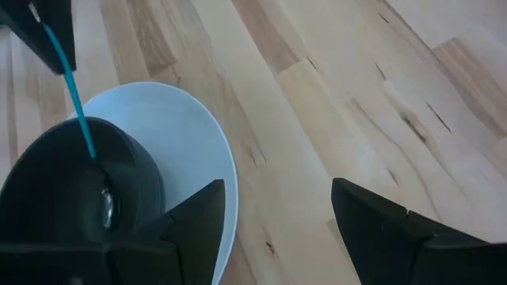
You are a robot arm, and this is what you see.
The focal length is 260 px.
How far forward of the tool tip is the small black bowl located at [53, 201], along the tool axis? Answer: The small black bowl located at [53, 201] is 0.117 metres ahead.
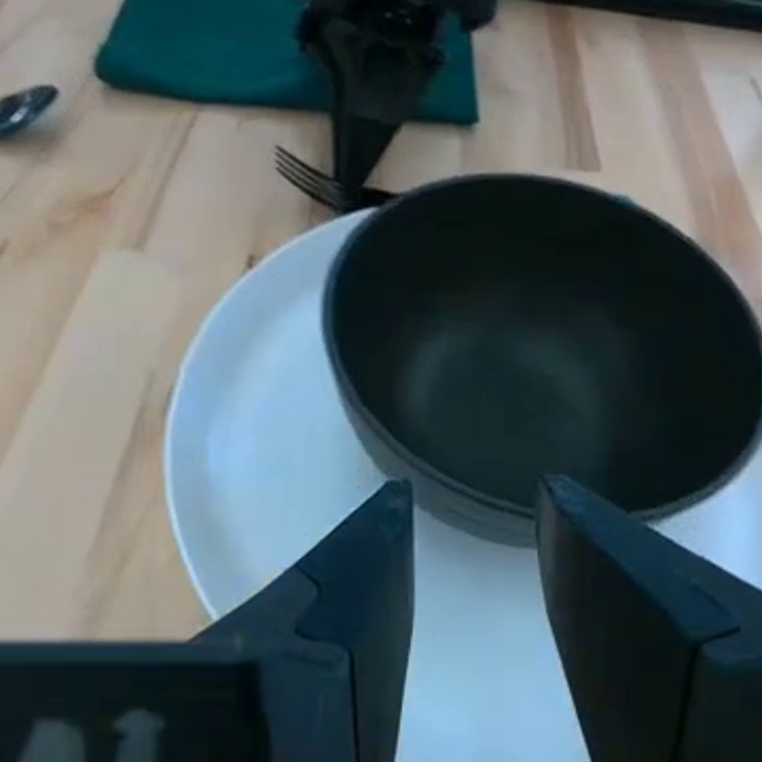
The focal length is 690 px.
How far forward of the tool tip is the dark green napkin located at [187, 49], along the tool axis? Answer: The dark green napkin located at [187, 49] is 0.370 metres ahead.
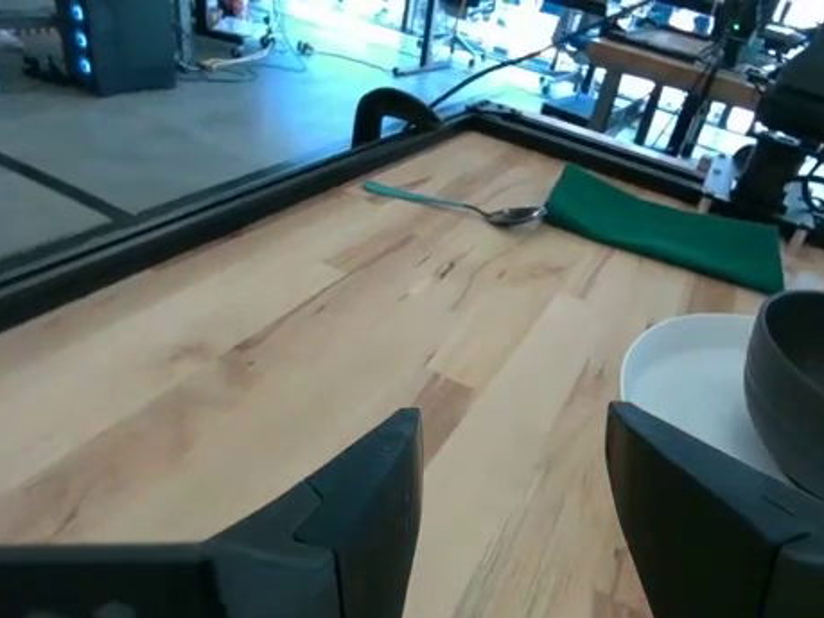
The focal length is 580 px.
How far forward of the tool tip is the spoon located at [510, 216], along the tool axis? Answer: The spoon located at [510, 216] is 0.436 metres ahead.
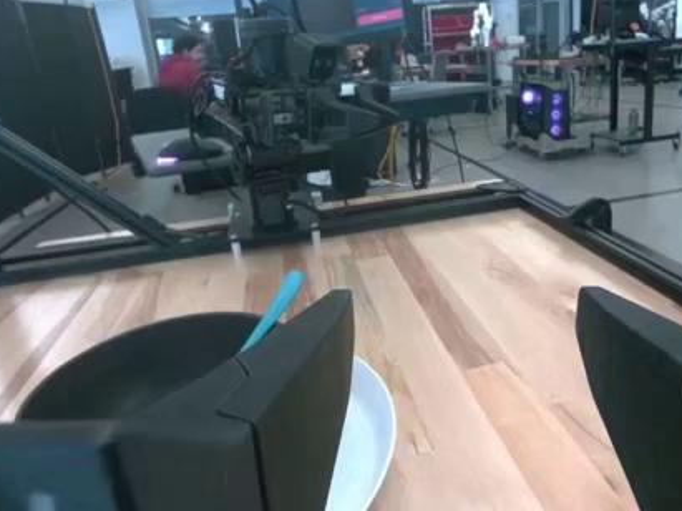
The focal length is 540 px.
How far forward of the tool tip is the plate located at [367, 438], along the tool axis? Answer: The plate located at [367, 438] is 0.183 metres ahead.
